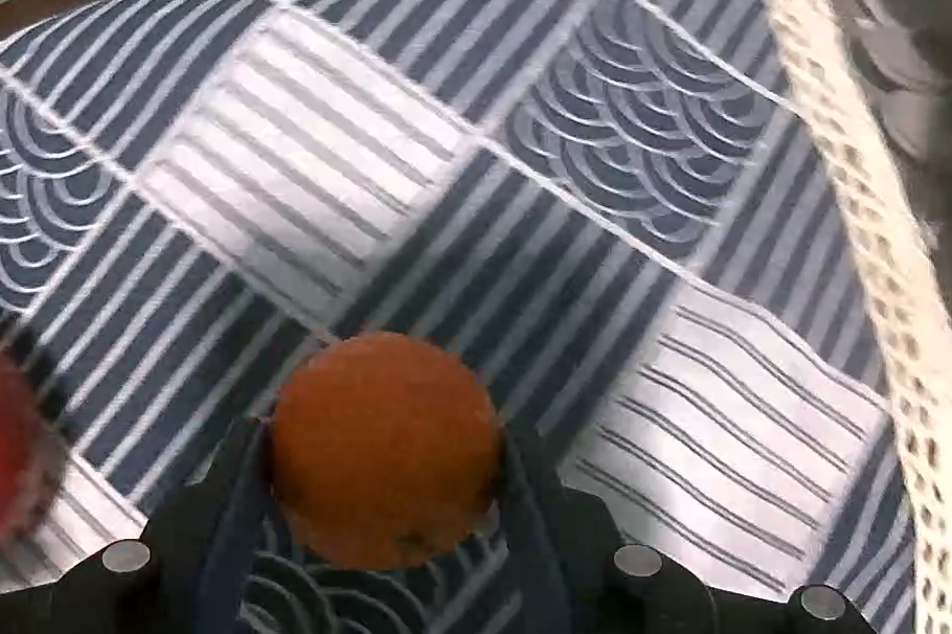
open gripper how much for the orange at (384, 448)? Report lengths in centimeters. 4.0 centimeters
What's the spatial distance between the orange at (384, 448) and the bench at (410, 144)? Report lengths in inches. 4.1 inches
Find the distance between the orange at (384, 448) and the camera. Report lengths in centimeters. 10.4 centimeters
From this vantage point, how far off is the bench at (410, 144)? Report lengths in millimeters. 186 millimeters
